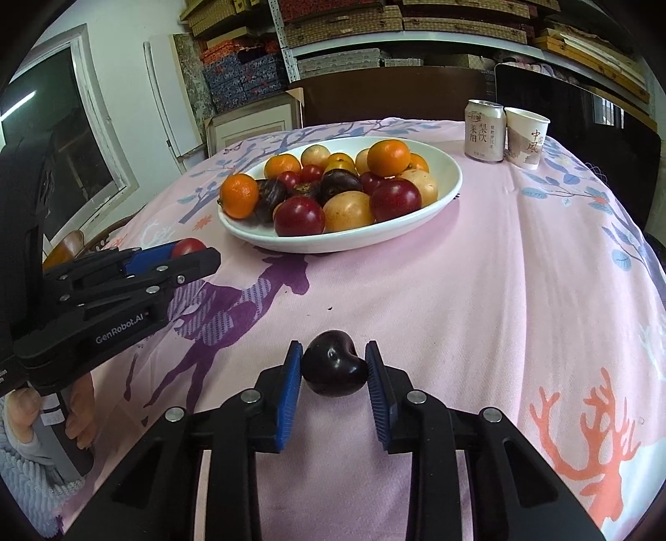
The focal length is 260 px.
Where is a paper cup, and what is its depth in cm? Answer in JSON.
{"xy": [525, 126], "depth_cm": 22.3}
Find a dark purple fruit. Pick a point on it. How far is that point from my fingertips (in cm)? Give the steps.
Where the fingertips would meet: at (336, 354), depth ≈ 12.9 cm
Dark purple fruit: at (331, 367), depth ≈ 10.6 cm
Forward = object depth - fingertip depth = 10.6 - 12.9 = -2.3 cm
Right of the fingertips ≈ -0.2 cm
Down from the fingertips ≈ -0.1 cm
Distance = √(forward² + right² + down²) = √((-2.3)² + (-0.2)² + (-0.1)²) = 2.3 cm
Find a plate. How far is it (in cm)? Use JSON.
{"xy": [445, 169], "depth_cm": 23.1}
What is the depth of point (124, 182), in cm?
90.3
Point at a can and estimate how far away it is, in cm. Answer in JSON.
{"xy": [484, 117], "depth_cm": 24.9}
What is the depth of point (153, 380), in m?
0.15
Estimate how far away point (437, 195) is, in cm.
19.9
